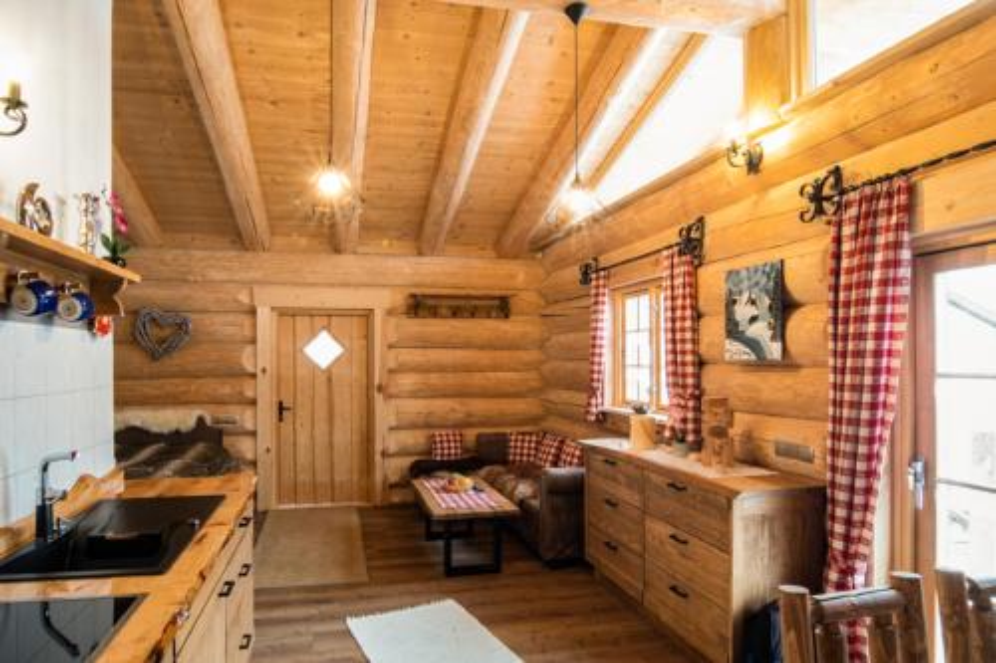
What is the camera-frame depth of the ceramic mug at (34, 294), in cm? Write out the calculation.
Edge pixels: (9, 294), (58, 294)
True size across the view ≈ 15.7 cm
Apparent size = 58 − 9 = 49 px
Focal length ≈ 650 px
Distance = focal length × true size ÷ apparent size = 650 × 15.7 ÷ 49 = 208.3 cm
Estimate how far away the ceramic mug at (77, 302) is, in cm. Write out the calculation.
Edge pixels: (75, 284), (75, 322)
True size across the view ≈ 14.1 cm
Apparent size = 322 − 284 = 38 px
Distance = focal length × true size ÷ apparent size = 650 × 14.1 ÷ 38 = 241.2 cm
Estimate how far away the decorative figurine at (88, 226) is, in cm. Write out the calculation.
Edge pixels: (89, 192), (90, 253)
True size across the view ≈ 24.3 cm
Apparent size = √((90 − 89)² + (253 − 192)²) = 61 px
Distance = focal length × true size ÷ apparent size = 650 × 24.3 ÷ 61 = 258.9 cm
